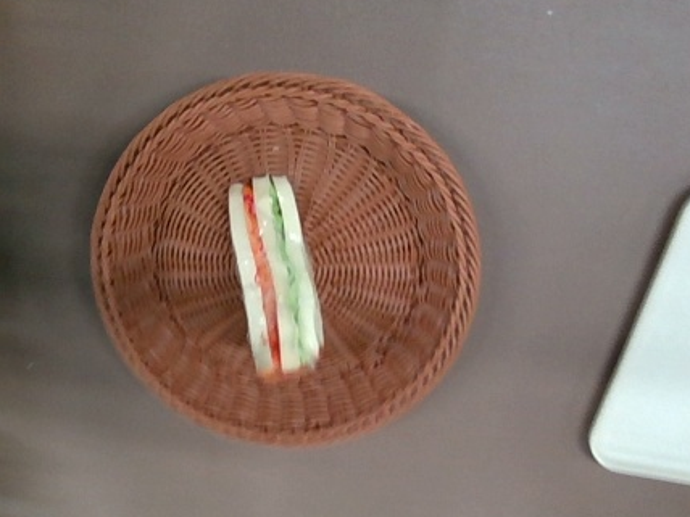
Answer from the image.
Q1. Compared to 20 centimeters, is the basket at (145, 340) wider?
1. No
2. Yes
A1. 2. Yes

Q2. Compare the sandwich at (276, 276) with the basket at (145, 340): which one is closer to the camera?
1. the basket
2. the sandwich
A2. 2. the sandwich

